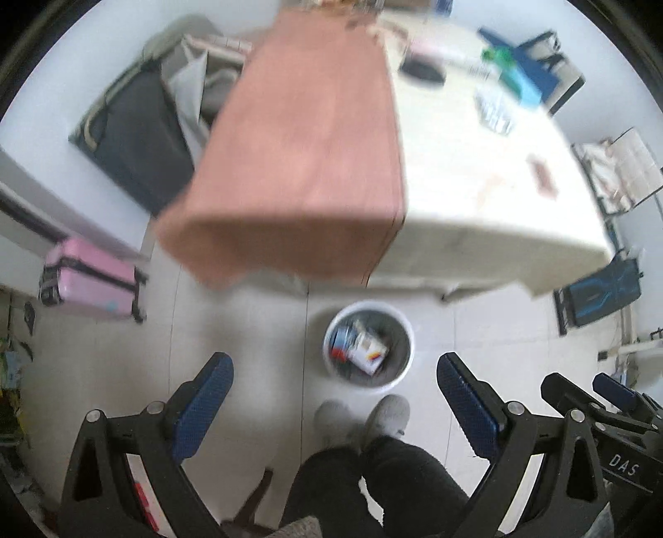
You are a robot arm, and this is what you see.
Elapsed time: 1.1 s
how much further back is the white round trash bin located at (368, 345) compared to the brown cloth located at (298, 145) The white round trash bin located at (368, 345) is 457 mm farther back.
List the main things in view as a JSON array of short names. ["table", "pinkish-brown cloth", "cream tablecloth", "round bin", "pink suitcase", "dark grey bag", "person's legs", "grey shoes", "gripper arms", "tiled floor"]
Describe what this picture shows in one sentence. A wide-angle view looks down past two dark gripper arms at a tiled floor with a round bin, a person's legs, a pink suitcase and a table partly covered by a pinkish-brown cloth.
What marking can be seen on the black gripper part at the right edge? The white letters "DAS"
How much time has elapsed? The elapsed time is 1.1 s.
